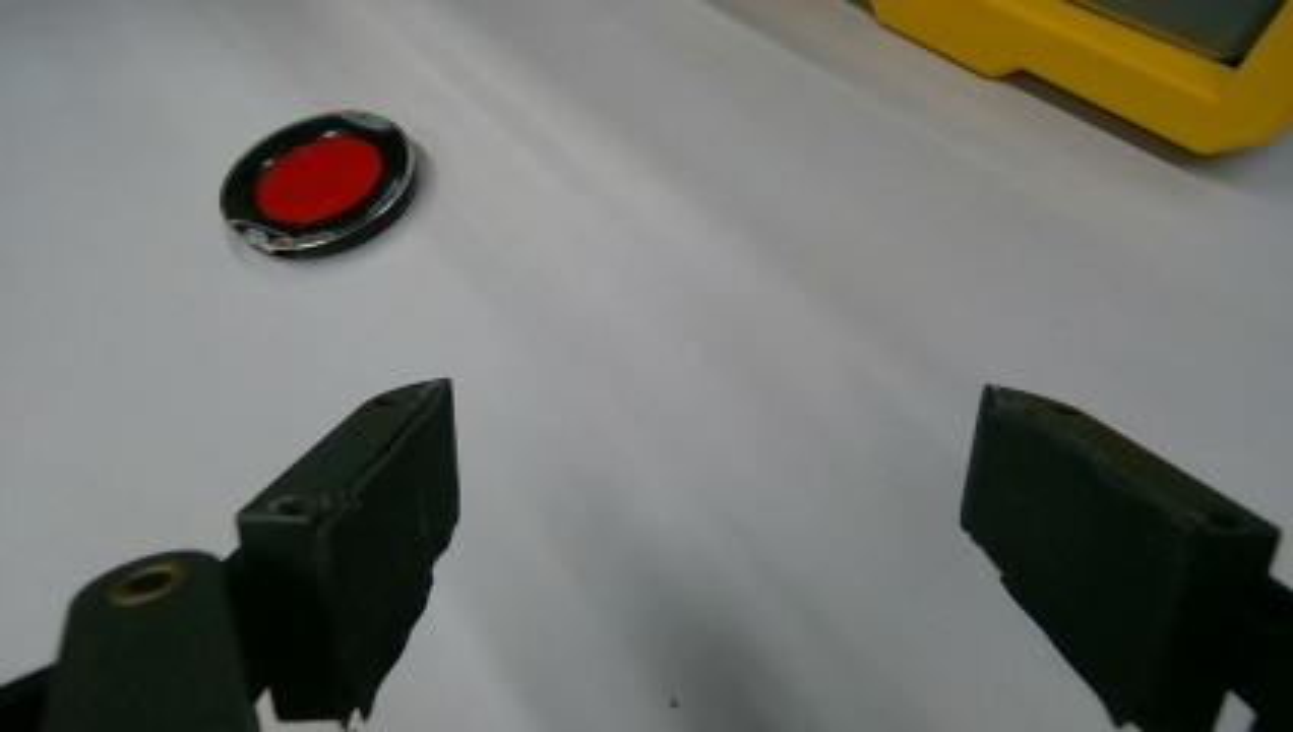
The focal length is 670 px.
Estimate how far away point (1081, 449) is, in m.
0.08
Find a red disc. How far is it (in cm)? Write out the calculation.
Location: (321, 178)
Edge pixels: (256, 201), (380, 159)
Apparent size = √((380 − 256)² + (201 − 159)²) = 131 px
Physical size ≈ 4.1 cm
Distance = focal length × physical size / apparent size = 670 × 4.1 / 131 = 21.0 cm
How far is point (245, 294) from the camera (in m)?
0.20
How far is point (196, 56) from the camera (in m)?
0.28
